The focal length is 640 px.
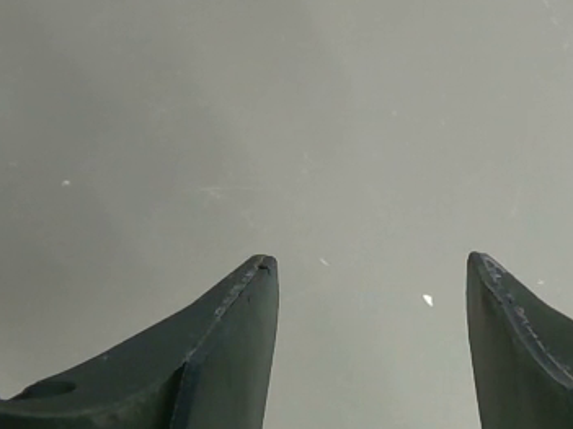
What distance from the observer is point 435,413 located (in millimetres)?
285

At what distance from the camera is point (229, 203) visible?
0.746 feet

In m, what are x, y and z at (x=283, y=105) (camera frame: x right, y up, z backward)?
(-0.001, 0.040, -0.234)

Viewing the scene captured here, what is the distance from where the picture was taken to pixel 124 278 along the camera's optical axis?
0.695ft

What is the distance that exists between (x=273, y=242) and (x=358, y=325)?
0.054 meters

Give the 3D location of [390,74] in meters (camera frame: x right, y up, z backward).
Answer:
(0.043, 0.058, -0.258)

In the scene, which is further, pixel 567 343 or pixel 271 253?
pixel 271 253

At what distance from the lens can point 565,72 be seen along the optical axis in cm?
31.6

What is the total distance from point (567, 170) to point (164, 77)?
21.8 cm

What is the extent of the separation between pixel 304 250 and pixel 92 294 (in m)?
0.077

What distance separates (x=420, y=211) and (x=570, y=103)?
0.118 metres

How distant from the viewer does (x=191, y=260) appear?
0.223m

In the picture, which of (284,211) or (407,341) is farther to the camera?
(407,341)

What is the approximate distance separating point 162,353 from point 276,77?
0.157 metres

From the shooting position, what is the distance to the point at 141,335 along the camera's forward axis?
10.1 cm

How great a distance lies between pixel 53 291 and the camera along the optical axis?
20.2cm

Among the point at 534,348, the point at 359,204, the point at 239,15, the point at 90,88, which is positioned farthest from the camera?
the point at 359,204

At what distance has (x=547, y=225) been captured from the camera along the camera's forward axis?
316 millimetres

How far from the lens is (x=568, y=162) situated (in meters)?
0.322

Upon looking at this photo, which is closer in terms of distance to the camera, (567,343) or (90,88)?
(567,343)

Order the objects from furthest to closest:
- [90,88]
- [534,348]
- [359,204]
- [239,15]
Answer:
[359,204] > [239,15] > [90,88] > [534,348]

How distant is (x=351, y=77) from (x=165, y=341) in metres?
0.174

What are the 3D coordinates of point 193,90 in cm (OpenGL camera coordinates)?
(-3.1, 4.2, -21.7)
